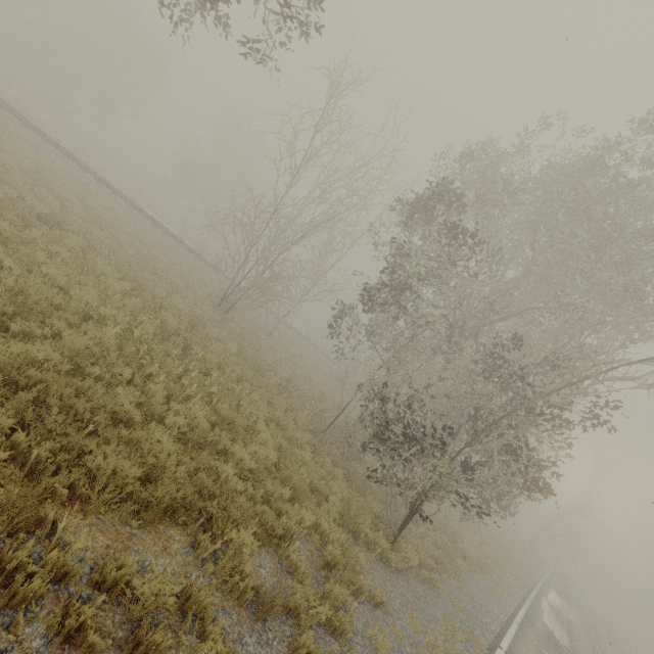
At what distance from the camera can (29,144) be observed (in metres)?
16.2

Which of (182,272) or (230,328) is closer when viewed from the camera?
(230,328)

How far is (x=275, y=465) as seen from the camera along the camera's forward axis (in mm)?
8664

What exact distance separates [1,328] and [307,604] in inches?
264

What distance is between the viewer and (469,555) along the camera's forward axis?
48.4 feet

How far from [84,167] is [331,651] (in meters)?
25.6

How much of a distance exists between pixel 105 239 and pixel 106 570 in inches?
513

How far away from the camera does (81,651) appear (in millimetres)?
2873

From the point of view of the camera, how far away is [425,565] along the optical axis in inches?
404

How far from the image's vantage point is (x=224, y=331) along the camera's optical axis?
572 inches

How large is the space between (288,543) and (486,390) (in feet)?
23.4

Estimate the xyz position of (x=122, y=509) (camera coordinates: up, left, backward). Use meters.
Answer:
(-2.40, 2.70, -4.30)

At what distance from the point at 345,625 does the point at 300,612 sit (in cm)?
97

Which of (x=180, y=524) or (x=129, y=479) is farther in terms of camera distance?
(x=180, y=524)

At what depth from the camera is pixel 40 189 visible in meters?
11.7

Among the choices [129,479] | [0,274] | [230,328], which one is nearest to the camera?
[129,479]

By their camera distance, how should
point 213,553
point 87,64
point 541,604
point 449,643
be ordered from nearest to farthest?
point 213,553 < point 449,643 < point 541,604 < point 87,64

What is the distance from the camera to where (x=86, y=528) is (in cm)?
383

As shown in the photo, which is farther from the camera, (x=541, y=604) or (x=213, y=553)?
(x=541, y=604)
